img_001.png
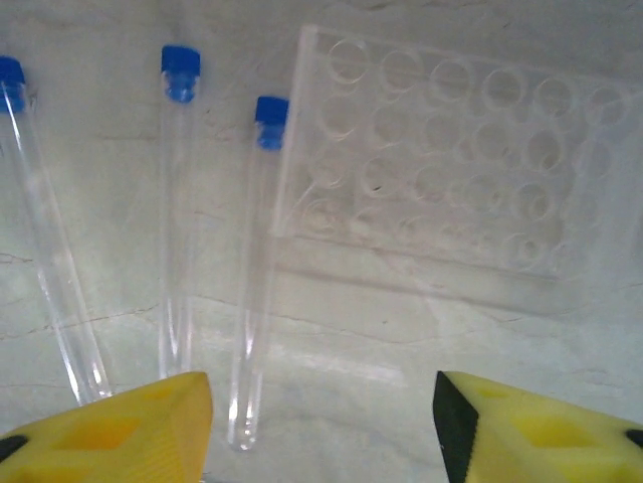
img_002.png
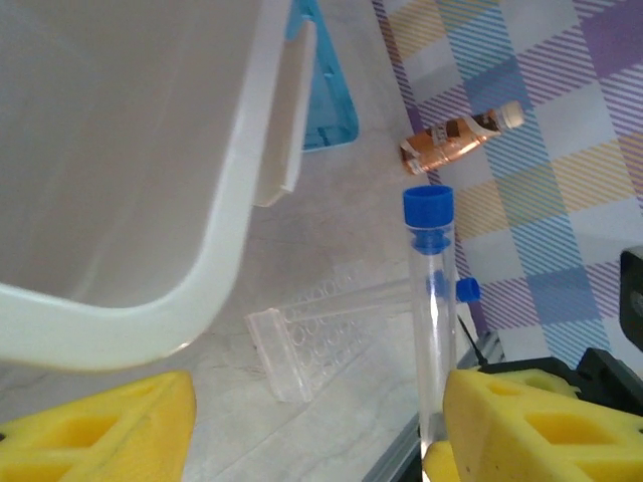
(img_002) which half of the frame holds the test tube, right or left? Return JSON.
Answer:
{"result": "right"}
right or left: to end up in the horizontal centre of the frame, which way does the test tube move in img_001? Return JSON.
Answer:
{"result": "right"}
